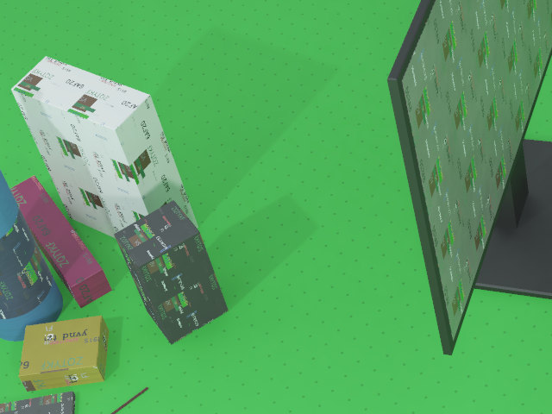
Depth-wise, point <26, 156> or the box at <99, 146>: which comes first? box at <99, 146>
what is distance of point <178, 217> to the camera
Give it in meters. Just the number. 1.53
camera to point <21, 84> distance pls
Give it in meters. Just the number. 1.61
